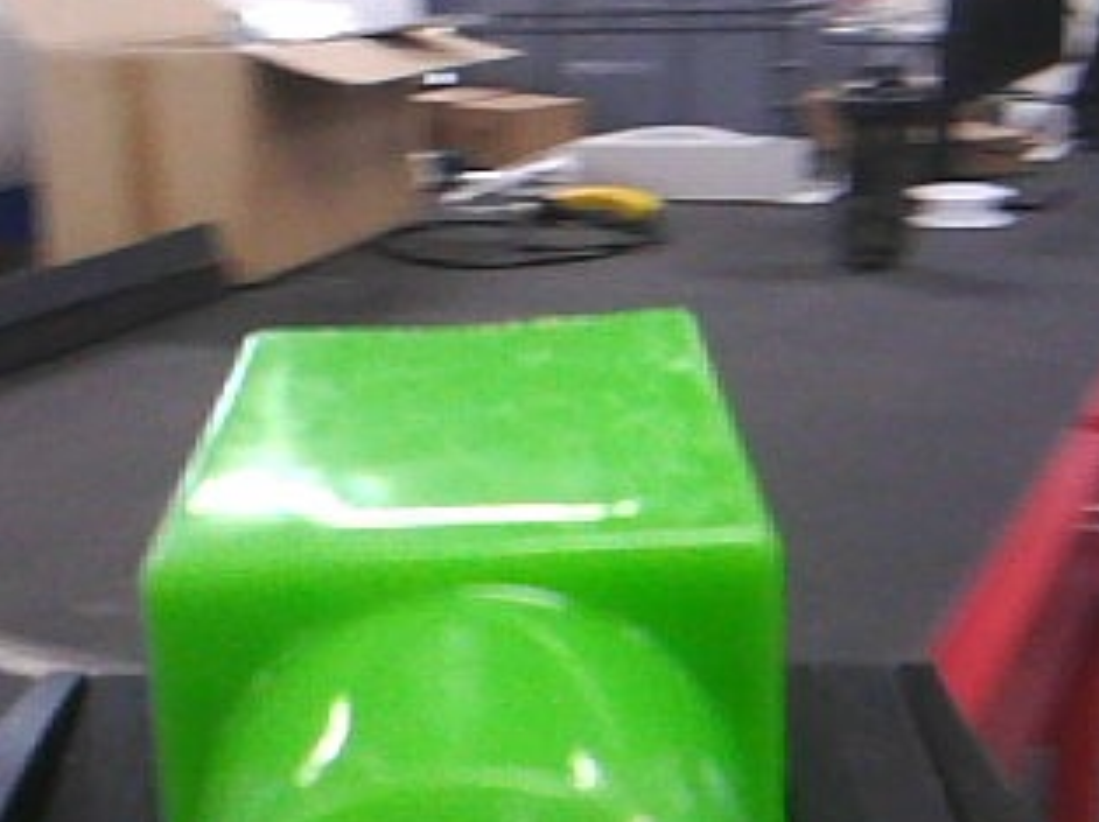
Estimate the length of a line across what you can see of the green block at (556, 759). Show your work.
Physical size: about 3.5 cm
Opposite edges: (160, 762), (787, 758)
Apparent size = sqrt((787 - 160)^2 + (762 - 758)^2) = 627 px
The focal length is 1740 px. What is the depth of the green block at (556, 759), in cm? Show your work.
Distance from the camera = focal length * physical size / apparent size = 1740 * 3.5 / 627 = 9.7 cm
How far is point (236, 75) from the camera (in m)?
1.738
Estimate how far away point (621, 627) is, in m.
0.096
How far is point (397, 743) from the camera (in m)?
0.086
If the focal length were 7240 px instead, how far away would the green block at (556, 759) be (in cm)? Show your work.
Distance from the camera = focal length * physical size / apparent size = 7240 * 3.5 / 627 = 40.4 cm
